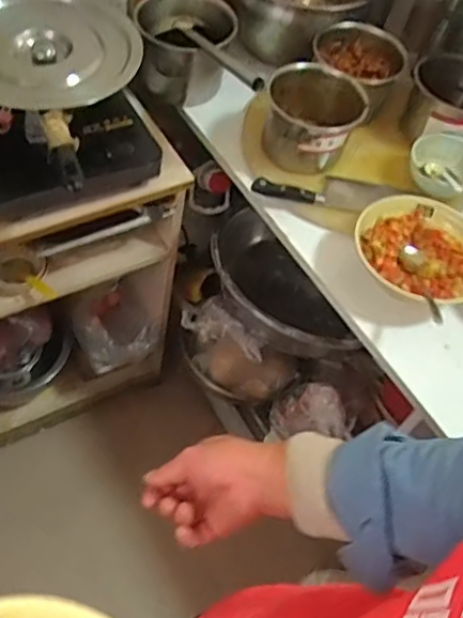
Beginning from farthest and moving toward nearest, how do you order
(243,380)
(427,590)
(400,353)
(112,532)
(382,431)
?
(112,532), (243,380), (400,353), (382,431), (427,590)

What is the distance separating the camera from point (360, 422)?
1.255 m

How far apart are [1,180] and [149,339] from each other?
499 mm

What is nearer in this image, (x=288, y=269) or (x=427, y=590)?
(x=427, y=590)

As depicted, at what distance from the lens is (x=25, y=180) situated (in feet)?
2.861

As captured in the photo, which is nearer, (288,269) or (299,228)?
(299,228)

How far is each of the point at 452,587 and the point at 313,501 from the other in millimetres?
202

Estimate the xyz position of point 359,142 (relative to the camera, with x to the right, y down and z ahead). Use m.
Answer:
(0.202, -0.264, 1.041)

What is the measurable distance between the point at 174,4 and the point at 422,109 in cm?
43.8

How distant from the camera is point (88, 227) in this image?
976 millimetres

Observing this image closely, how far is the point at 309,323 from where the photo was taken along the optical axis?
1.293 metres

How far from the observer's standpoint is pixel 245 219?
46.57 inches

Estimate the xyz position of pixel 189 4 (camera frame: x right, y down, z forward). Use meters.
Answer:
(-0.072, -0.507, 1.071)

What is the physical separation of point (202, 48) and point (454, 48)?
433 mm

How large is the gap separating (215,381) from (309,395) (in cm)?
18.1

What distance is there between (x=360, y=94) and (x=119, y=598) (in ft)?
3.859

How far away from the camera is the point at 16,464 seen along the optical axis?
4.523ft

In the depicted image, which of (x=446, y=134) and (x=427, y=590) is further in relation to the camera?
(x=446, y=134)

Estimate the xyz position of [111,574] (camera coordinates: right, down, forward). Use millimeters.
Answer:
(-280, 623, 1422)

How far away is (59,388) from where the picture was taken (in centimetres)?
140.4

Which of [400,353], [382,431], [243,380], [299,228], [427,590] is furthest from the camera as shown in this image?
[243,380]

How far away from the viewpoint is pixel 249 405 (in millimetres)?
1261

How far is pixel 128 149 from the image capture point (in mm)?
936
